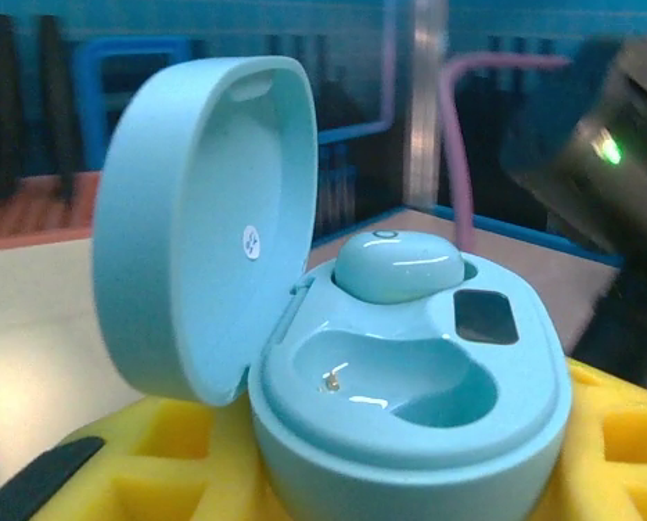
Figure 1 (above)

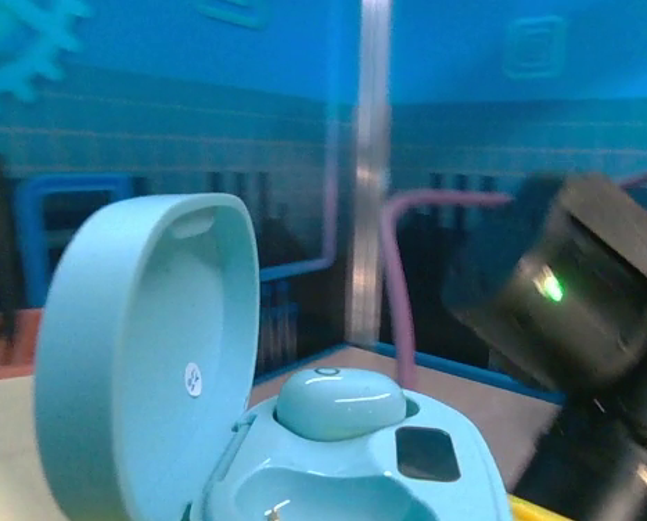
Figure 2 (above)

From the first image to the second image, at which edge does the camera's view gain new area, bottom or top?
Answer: top
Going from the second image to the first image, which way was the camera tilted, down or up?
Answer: down
